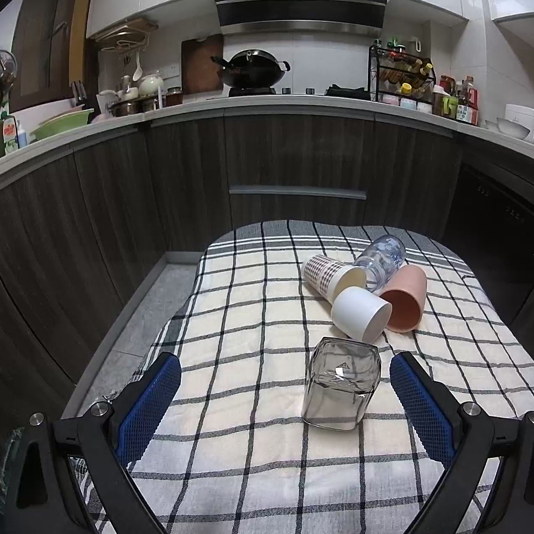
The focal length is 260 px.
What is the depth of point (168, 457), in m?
0.207
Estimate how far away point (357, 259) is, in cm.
42.1
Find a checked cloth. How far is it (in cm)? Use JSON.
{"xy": [232, 467], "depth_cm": 20.7}
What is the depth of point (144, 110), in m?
1.146
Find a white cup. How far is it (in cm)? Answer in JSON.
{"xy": [360, 314], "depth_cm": 31.2}
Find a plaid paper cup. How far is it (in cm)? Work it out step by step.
Location: (329, 277)
Opposite edges: (327, 299), (338, 261)
Size in the image = √((338 - 327)² + (299 - 261)²) = 40 px
Actual size ≈ 5.9 cm
Distance = focal length · actual size / size in the image = 260 · 5.9 / 40 = 38.4 cm
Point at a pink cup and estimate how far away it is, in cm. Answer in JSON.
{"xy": [405, 290], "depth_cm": 32.4}
